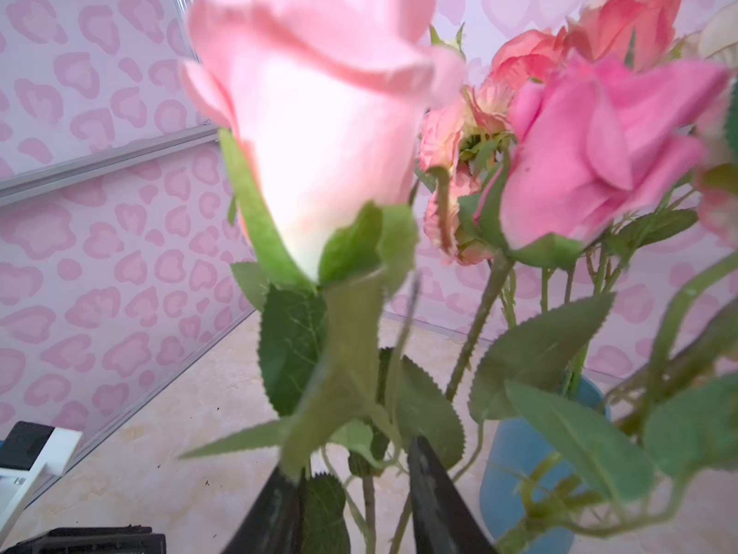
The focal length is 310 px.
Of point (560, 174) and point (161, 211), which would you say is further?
point (161, 211)

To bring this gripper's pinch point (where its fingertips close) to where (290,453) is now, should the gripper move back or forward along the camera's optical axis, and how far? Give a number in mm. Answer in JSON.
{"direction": "back", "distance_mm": 18}

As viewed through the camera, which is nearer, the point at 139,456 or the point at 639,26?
the point at 639,26

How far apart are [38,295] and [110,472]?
298mm

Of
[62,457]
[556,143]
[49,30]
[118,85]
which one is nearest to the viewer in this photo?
[556,143]

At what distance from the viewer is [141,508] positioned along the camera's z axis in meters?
0.433

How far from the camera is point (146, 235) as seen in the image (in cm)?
61.1

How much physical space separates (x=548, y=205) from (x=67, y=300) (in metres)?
0.724

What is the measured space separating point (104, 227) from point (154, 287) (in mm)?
145

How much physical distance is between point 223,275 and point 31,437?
565mm

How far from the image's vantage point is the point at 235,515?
41.5 centimetres

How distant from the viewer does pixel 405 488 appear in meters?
0.423

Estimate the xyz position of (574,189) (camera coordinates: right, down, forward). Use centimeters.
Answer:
(6.1, -2.4, 9.6)

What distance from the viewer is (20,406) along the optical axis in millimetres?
491

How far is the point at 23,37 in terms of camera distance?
424mm

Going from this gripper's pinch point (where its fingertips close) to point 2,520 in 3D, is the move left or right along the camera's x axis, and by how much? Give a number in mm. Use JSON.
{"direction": "left", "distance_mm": 255}

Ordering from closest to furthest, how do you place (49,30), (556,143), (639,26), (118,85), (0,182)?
(556,143) → (639,26) → (0,182) → (49,30) → (118,85)

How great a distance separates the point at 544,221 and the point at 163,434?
25.78 inches

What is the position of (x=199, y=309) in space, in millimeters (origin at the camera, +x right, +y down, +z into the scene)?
(-416, 75, 741)

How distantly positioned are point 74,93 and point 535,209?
27.63 inches

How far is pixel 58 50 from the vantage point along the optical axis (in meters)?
0.456

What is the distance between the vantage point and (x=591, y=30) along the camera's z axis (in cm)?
22.2

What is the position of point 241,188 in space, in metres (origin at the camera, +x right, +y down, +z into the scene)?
(-0.028, -0.018, 0.067)

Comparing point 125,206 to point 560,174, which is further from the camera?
point 125,206

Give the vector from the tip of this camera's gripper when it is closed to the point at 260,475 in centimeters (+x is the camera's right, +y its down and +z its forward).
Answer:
(-15.8, 22.7, 36.0)

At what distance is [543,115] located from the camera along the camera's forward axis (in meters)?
0.100

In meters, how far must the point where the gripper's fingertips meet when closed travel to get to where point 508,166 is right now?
0.102
